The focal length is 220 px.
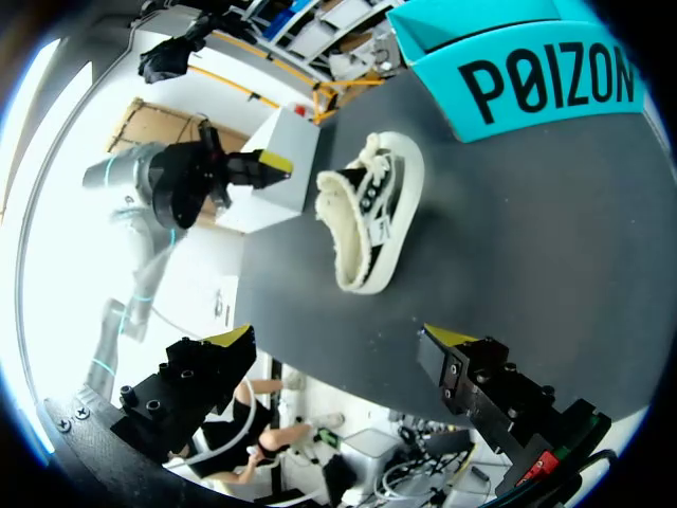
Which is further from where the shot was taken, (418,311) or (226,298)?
(226,298)

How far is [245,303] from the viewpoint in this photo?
695mm

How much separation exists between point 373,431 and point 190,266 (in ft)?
5.04

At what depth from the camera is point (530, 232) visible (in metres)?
0.18

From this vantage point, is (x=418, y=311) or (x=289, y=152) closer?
(x=418, y=311)

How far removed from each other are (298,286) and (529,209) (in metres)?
0.45

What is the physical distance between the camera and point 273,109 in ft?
6.08

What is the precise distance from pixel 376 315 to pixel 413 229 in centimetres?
13.8

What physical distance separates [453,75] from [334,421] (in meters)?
1.62

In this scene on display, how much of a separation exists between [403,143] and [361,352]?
1.073 ft

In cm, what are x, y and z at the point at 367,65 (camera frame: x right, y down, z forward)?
(29.0, -187.1, 166.8)

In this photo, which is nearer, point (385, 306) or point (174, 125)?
point (385, 306)

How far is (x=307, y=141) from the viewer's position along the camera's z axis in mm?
571

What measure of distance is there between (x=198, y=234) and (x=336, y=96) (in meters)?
1.92

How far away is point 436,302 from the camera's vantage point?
0.844 feet

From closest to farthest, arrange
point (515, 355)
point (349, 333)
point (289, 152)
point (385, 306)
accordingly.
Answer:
point (515, 355) → point (385, 306) → point (349, 333) → point (289, 152)

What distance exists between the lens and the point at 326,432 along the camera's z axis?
3.816 ft

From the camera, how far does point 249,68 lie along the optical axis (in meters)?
1.44

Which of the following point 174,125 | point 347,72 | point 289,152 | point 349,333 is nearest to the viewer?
point 349,333

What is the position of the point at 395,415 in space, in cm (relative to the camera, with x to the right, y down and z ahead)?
(25.1, 73.2, 77.9)

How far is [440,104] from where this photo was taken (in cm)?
21.2

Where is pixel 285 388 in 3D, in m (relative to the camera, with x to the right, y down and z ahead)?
(-0.425, 1.090, 1.498)

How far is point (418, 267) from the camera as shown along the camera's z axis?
0.946 feet
